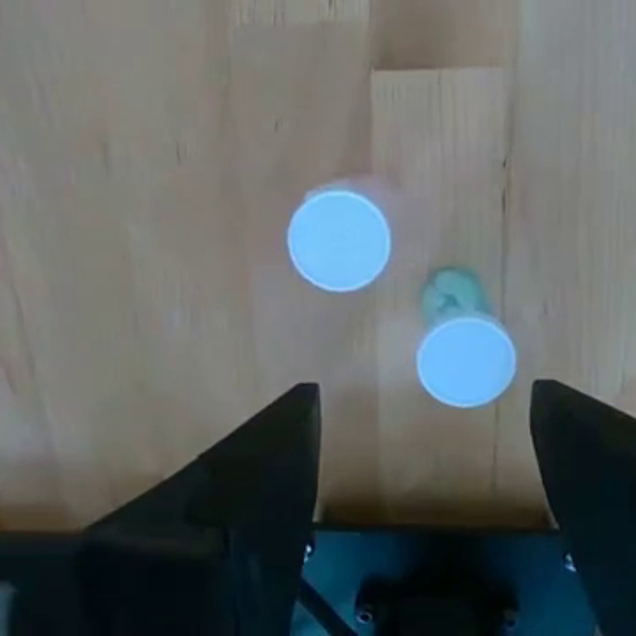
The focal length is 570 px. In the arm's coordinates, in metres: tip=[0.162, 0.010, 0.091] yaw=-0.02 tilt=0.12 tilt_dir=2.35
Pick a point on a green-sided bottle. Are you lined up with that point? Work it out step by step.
Green-sided bottle: pixel (467, 355)
Where the gripper would land: (425, 342)
Error right in the picture ≈ 0.011 m
Error up in the picture ≈ -0.003 m
Picture right, in the arm's axes = (cos(yaw), sin(yaw)) = (cos(-0.02), sin(-0.02)) = (1.000, -0.020)
Picture up, in the arm's axes = (-sin(yaw), cos(yaw)) = (0.020, 1.000)
Move = error right * picture right + error up * picture up = 0.011 * (1.000, -0.020) + (-0.003) * (0.020, 1.000) = (0.011, -0.003) m
Goal = tip + move = (0.162, 0.010) + (0.011, -0.003) = (0.173, 0.007) m
Length of the move = sqrt(0.011^2 + (-0.003)^2) = 0.011 m
Lined up (within 0.02 m)? 0.011 < 0.02, so yes
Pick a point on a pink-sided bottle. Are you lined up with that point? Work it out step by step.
Pink-sided bottle: pixel (341, 239)
Where the gripper would land: (425, 342)
Error right in the picture ≈ -0.022 m
Error up in the picture ≈ 0.027 m
Picture right, in the arm's axes = (cos(yaw), sin(yaw)) = (cos(-0.02), sin(-0.02)) = (1.000, -0.020)
Picture up, in the arm's axes = (-sin(yaw), cos(yaw)) = (0.020, 1.000)
Move = error right * picture right + error up * picture up = -0.022 * (1.000, -0.020) + 0.027 * (0.020, 1.000) = (-0.021, 0.027) m
Goal = tip + move = (0.162, 0.010) + (-0.021, 0.027) = (0.141, 0.037) m
Length of the move = sqrt((-0.021)^2 + 0.027^2) = 0.034 m
Lined up (within 0.02 m)? 0.034 >= 0.02, so no
